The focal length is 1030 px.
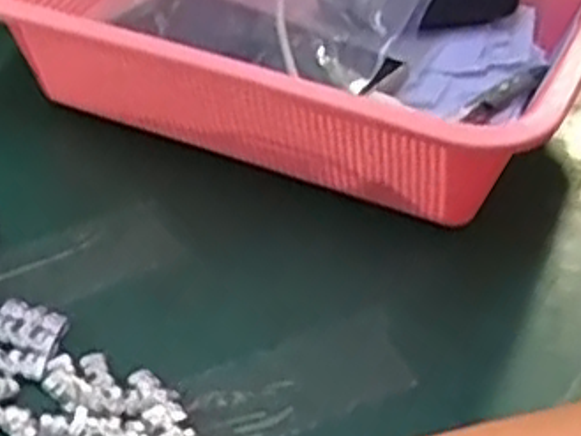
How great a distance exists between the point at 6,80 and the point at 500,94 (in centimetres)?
26.9

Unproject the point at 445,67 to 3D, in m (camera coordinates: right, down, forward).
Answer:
(0.081, -0.078, 0.534)

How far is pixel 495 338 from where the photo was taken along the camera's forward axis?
17.46 inches

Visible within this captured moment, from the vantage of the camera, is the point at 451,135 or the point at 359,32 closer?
the point at 451,135

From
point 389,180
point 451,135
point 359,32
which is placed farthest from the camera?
point 359,32

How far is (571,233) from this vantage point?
48.6 cm

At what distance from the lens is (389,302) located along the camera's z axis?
1.480 ft

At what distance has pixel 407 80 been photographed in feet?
1.731

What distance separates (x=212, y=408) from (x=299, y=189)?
0.132 metres

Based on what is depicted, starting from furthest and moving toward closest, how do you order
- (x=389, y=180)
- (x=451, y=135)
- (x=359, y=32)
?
(x=359, y=32) > (x=389, y=180) > (x=451, y=135)

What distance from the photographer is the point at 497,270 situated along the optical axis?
463 mm

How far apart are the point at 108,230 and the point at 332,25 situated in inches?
6.49

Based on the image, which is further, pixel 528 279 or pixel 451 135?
pixel 528 279

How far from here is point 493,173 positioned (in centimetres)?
43.6

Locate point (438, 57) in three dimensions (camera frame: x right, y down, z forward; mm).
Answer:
(77, -84, 535)

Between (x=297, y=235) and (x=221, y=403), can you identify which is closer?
(x=221, y=403)

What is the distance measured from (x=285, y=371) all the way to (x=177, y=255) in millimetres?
82

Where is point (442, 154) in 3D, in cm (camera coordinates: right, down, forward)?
(6.2, -2.6, 42.0)

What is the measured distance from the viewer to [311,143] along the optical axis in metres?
0.462

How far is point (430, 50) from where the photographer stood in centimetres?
53.5

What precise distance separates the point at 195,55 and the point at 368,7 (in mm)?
119

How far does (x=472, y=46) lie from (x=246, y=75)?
0.148 meters

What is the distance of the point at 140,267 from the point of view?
46.2 cm
